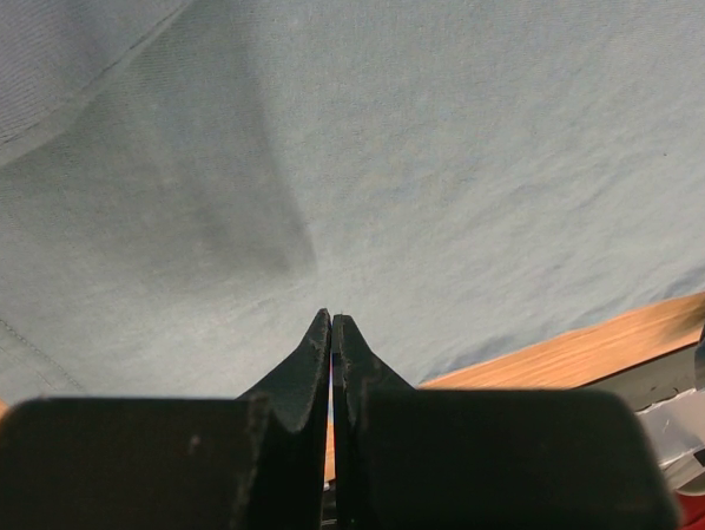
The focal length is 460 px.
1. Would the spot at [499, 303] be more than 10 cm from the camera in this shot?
yep
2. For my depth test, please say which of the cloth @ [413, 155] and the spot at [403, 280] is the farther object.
the spot at [403, 280]
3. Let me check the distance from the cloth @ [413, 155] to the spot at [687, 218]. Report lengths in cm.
~17.2 cm
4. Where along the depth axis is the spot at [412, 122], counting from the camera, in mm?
~137 mm
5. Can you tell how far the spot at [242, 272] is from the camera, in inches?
~6.2 in
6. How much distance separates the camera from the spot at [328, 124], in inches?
~5.1 in
